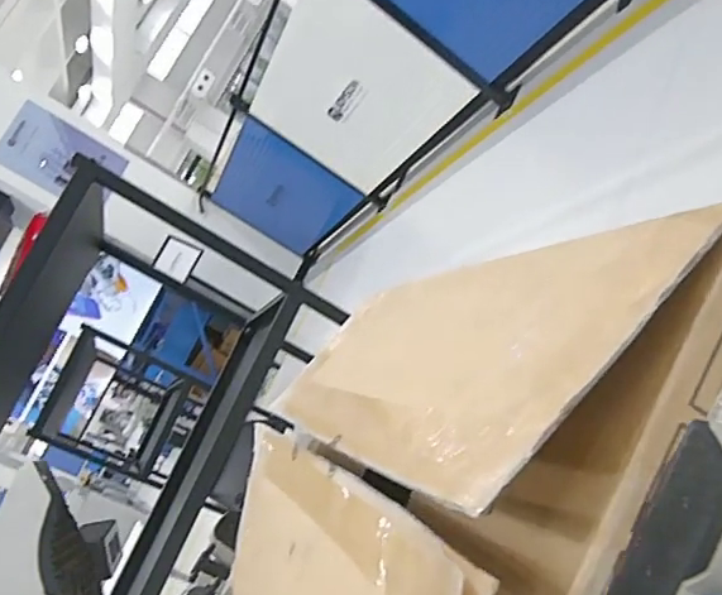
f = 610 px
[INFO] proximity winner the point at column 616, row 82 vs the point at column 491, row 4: the point at column 616, row 82
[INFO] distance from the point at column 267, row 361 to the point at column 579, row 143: 5 feet
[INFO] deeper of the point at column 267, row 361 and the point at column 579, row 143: the point at column 579, row 143
